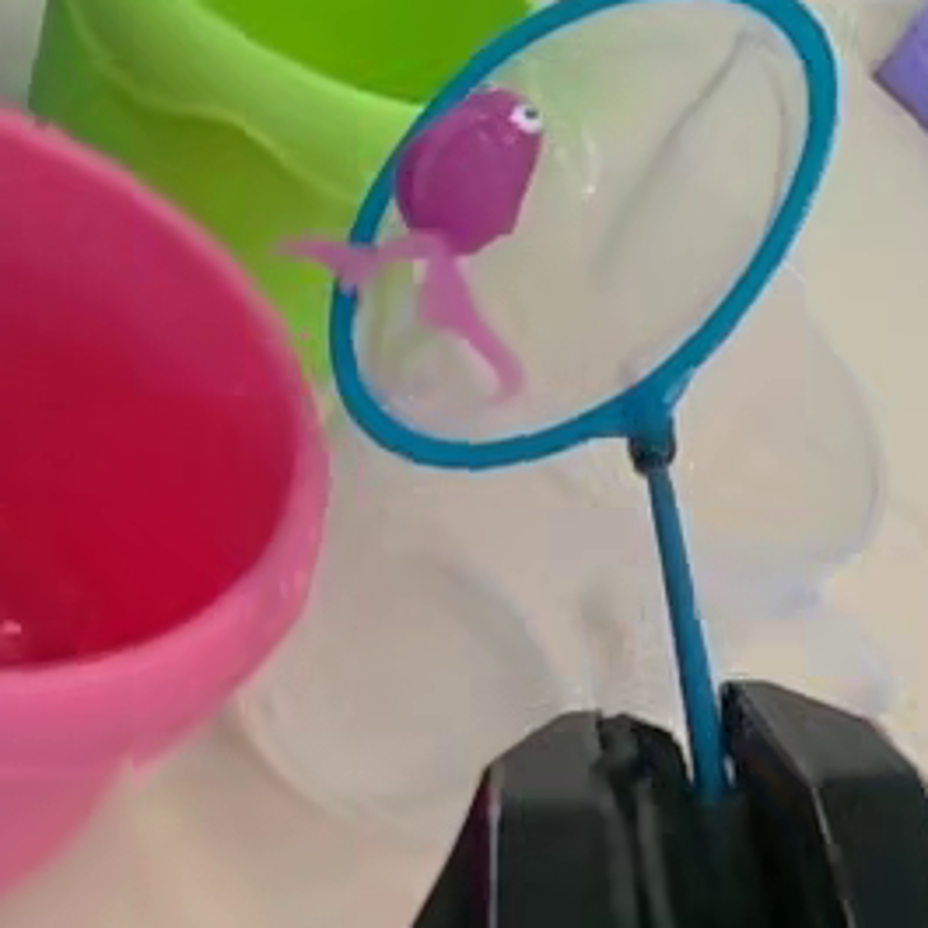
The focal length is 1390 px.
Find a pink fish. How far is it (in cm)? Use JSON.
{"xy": [467, 169], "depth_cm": 18.5}
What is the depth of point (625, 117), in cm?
18.0
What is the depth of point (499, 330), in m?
0.180
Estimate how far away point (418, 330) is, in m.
0.190
